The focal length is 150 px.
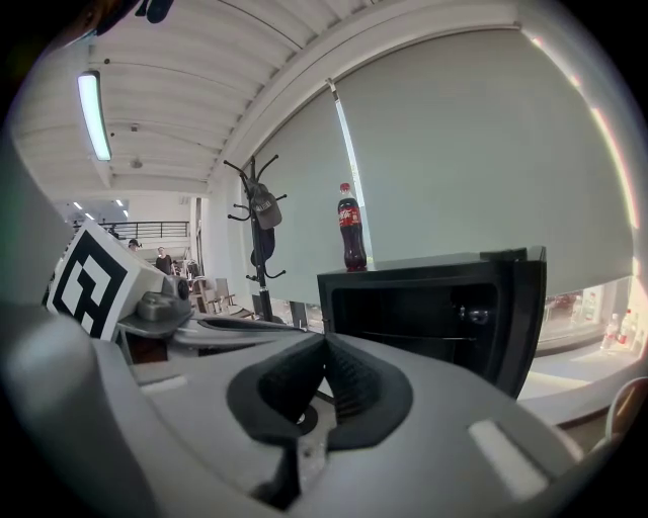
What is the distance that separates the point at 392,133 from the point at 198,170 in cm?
303.9

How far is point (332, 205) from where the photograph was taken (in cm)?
100.2

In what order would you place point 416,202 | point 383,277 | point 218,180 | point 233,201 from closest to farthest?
1. point 383,277
2. point 416,202
3. point 233,201
4. point 218,180

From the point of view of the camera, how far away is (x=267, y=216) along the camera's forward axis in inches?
28.23

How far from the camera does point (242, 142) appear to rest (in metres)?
1.534

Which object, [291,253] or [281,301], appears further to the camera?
[281,301]

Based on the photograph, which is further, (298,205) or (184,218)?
(184,218)

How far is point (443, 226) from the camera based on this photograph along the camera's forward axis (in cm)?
61.6

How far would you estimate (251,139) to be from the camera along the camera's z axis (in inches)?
58.45

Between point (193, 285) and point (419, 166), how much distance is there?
150.13 inches

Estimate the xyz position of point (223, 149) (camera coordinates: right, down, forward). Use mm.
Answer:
(-1526, -1629, 1743)

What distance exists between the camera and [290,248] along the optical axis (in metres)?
1.303

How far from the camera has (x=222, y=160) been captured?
1.864 meters

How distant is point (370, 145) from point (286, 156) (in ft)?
2.807

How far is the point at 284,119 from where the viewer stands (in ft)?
3.991

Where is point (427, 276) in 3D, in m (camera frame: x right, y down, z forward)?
(0.170, 0.031, 0.224)

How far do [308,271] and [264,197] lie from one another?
26.04 inches

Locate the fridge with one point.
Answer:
(425,305)
